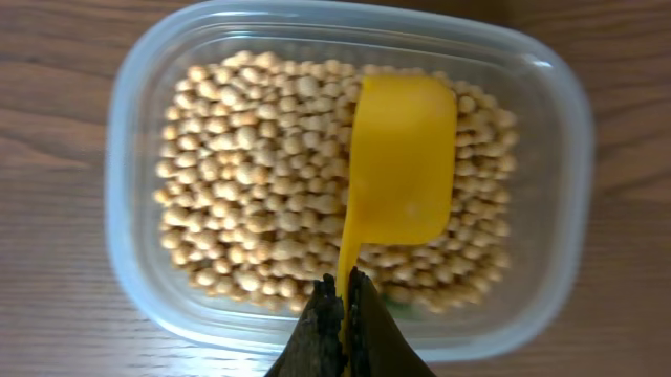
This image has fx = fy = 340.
(1) distance camera the spot at column 618, row 246
A) 10.4 cm B) 19.9 cm
Solution: B)
(2) distance camera the spot at column 90, row 137
A) 9.8 cm B) 17.7 cm C) 5.5 cm
Solution: B)
(3) distance camera the spot at column 19, row 240
A) 4.5 cm B) 8.9 cm C) 17.9 cm D) 35.8 cm
Solution: C)
